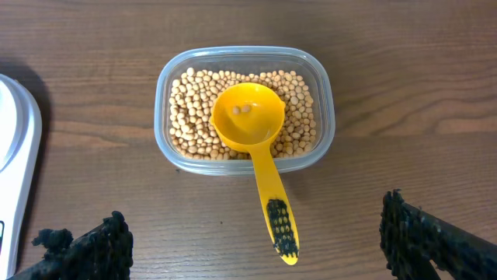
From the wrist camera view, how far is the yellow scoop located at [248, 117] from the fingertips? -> 0.170m
